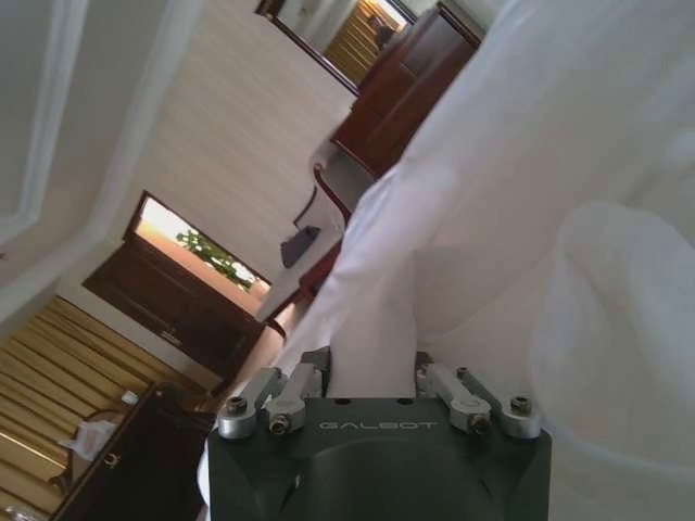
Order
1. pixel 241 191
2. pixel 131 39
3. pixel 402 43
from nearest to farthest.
pixel 402 43, pixel 131 39, pixel 241 191

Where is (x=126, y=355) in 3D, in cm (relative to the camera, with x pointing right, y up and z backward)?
(-256.5, -108.6, -501.7)

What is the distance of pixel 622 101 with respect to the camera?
314 mm

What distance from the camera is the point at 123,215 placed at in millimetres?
4784

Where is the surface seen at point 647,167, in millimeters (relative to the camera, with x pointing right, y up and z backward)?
(202, 64, -281)

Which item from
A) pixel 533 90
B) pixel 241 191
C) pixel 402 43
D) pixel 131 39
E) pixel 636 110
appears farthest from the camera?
pixel 241 191

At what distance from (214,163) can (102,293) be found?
1.936 m

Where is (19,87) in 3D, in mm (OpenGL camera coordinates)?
(-2022, 1102, -2637)

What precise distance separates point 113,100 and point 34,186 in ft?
3.120

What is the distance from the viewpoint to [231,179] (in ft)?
13.531

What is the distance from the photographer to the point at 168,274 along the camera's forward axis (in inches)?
195.99

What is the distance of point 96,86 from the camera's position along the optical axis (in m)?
3.127

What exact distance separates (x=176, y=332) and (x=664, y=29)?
5006mm

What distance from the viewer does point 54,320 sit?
4778mm

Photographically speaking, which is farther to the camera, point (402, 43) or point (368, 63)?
point (368, 63)

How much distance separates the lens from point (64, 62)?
271.1cm

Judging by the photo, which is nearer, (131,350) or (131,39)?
(131,39)

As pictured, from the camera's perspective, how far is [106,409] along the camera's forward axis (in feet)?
15.073

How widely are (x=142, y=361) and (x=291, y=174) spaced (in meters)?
2.985

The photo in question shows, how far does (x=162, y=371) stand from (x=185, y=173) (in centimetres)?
241.7

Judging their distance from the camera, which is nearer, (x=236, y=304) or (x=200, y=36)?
(x=200, y=36)

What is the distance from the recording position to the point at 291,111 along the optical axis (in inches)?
139.95

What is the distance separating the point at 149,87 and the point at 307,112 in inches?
57.29
